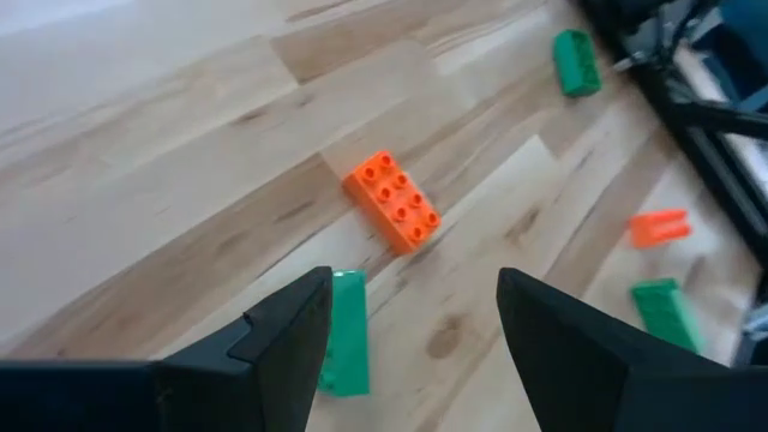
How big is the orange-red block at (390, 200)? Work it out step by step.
Actual span ≈ 6.3 cm
Edge pixels: (362, 164), (424, 242)
Span in the image = √((424 - 362)² + (242 - 164)²) = 100 px
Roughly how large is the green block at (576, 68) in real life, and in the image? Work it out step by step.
Actual span ≈ 6.4 cm
Edge pixels: (568, 31), (583, 95)
Span in the image = √((583 - 568)² + (95 - 31)²) = 66 px
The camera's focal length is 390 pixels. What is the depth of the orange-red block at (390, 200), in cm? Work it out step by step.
Depth = focal length · actual span / span in the image = 390 · 6.3 / 100 = 24.6 cm
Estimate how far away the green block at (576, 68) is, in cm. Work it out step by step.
Depth = focal length · actual span / span in the image = 390 · 6.4 / 66 = 37.8 cm
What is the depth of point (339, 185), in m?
0.255
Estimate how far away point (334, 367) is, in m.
0.199
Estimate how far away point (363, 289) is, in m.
0.212
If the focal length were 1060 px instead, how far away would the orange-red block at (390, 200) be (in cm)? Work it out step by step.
Depth = focal length · actual span / span in the image = 1060 · 6.3 / 100 = 66.8 cm
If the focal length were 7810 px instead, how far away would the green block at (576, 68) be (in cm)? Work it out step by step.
Depth = focal length · actual span / span in the image = 7810 · 6.4 / 66 = 757.3 cm
